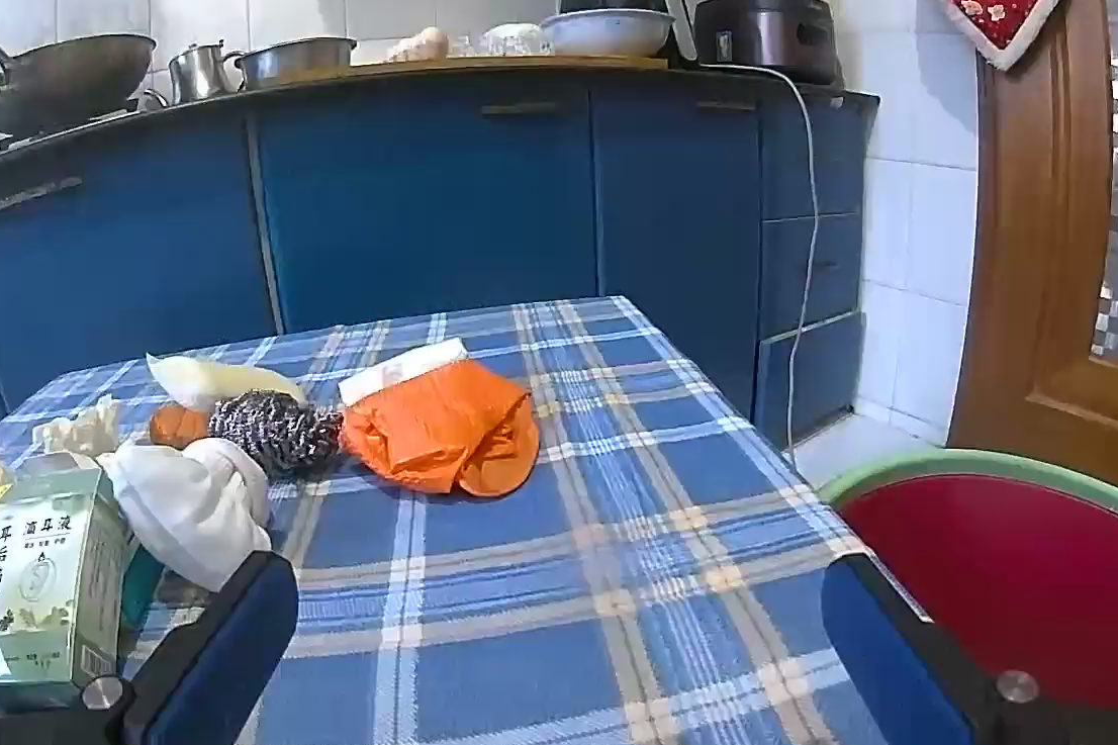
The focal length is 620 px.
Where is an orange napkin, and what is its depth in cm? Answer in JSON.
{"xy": [456, 423], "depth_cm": 26.9}
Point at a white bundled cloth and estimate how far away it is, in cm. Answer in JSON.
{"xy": [197, 504], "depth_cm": 18.4}
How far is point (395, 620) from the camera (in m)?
0.18
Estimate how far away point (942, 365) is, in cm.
123.7
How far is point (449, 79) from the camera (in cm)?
71.1
